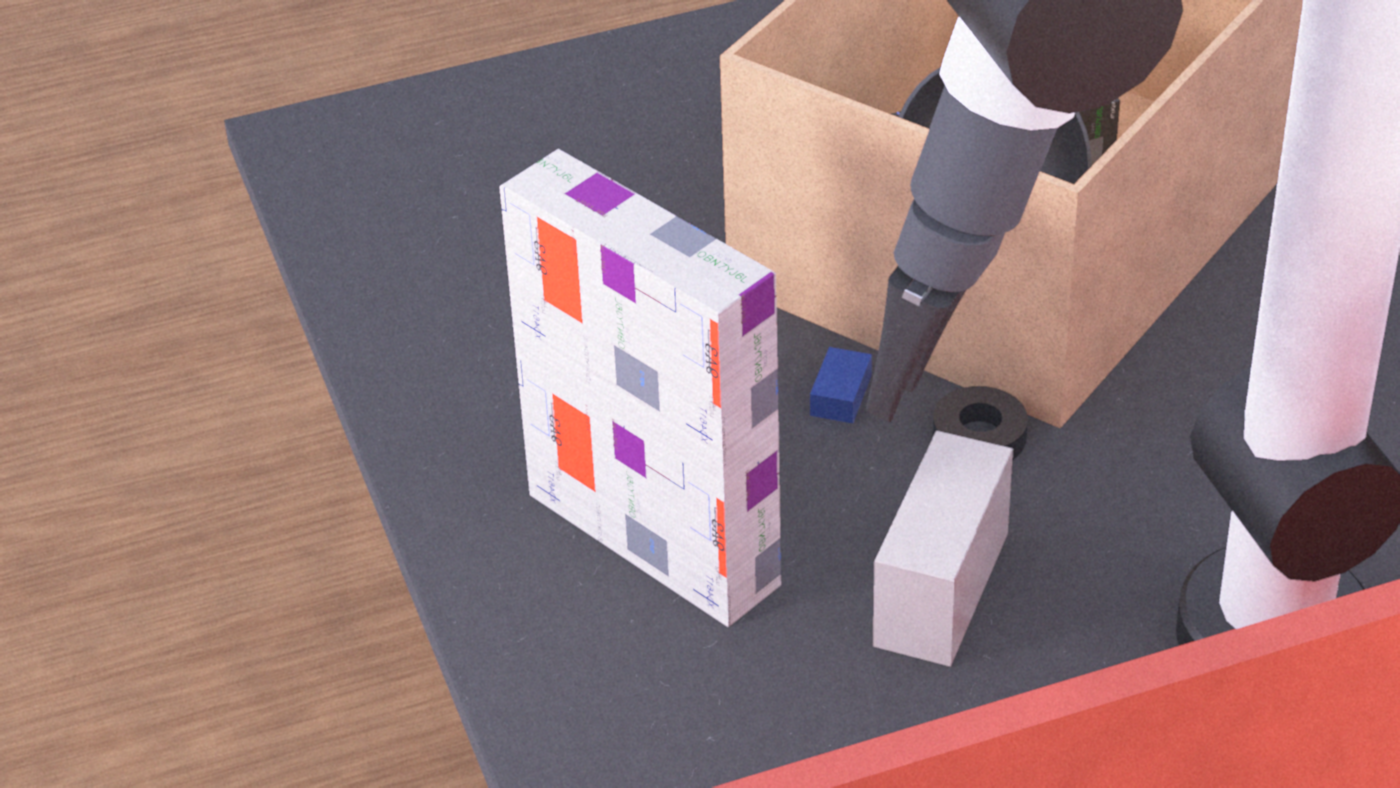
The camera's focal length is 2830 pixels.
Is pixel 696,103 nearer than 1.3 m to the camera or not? No
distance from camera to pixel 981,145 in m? Around 1.50 m
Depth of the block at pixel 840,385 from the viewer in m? Around 2.10 m
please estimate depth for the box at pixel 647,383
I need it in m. Around 1.86 m
